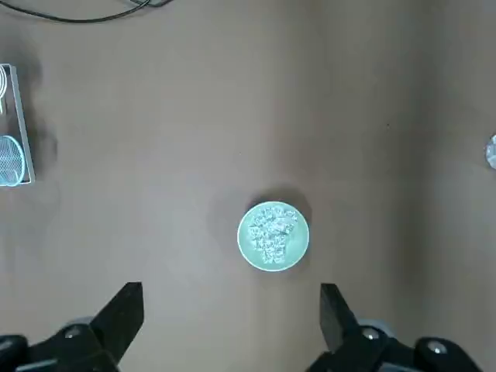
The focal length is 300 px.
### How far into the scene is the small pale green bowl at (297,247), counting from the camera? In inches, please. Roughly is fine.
Around 23 inches

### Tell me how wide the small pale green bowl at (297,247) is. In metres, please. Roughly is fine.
Around 0.14 metres

